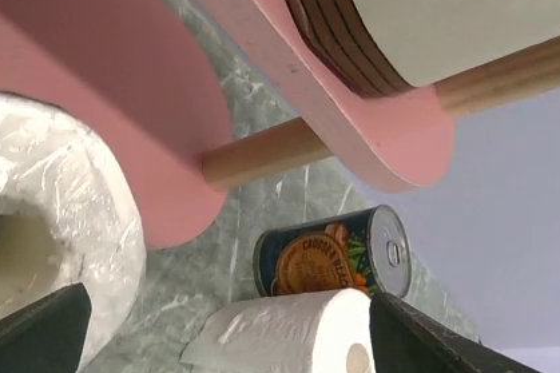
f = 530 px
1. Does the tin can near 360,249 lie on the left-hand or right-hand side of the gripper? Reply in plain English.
To grasp the tin can near 360,249, the jaws have to slide right.
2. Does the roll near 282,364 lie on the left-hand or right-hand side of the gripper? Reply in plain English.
To grasp the roll near 282,364, the jaws have to slide right.
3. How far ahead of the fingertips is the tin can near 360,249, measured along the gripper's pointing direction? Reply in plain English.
Along where the gripper points, the separation between its tips and the tin can near 360,249 is 15.8 cm.
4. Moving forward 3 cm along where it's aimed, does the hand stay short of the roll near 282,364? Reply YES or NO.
YES
